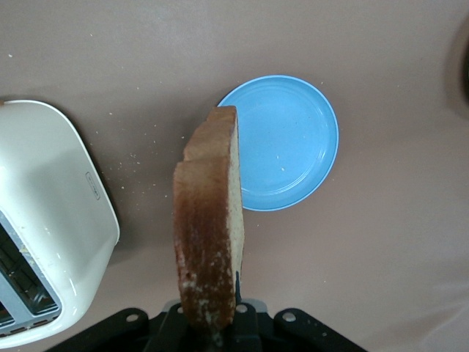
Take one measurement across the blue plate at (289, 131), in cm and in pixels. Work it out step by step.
Physical span ≈ 19.5 cm
Edge pixels: (269, 76), (299, 201)
Span in the image = √((299 - 269)² + (201 - 76)²) = 129 px
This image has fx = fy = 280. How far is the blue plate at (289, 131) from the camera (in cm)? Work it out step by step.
Distance from the camera = focal length × physical span / span in the image = 280 × 19.5 / 129 = 42.3 cm
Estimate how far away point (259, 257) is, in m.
0.503
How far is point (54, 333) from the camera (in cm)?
29.0
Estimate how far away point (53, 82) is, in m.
0.342
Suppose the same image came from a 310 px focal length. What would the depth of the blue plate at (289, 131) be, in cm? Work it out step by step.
Distance from the camera = focal length × physical span / span in the image = 310 × 19.5 / 129 = 46.9 cm
